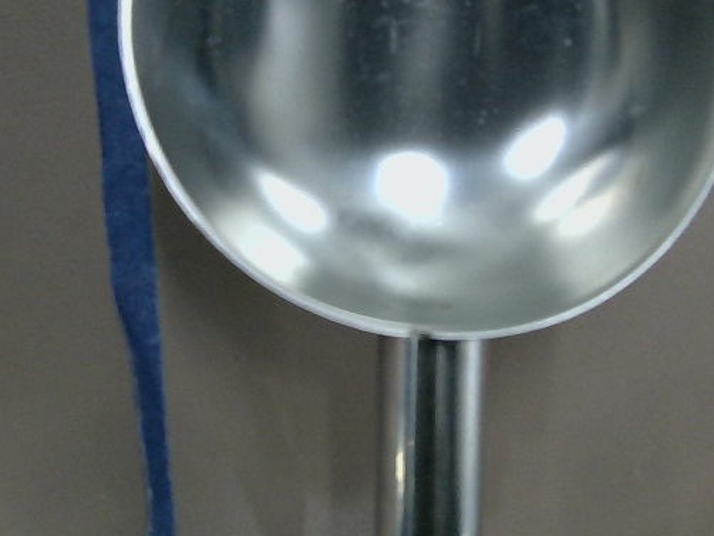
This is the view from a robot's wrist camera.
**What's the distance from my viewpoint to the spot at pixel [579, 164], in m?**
0.133 metres

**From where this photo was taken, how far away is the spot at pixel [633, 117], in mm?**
131 millimetres

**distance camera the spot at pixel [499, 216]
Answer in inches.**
5.2 inches

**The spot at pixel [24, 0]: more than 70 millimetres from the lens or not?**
yep

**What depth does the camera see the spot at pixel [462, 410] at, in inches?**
4.5 inches

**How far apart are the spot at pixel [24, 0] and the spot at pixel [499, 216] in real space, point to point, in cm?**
10.5 centimetres

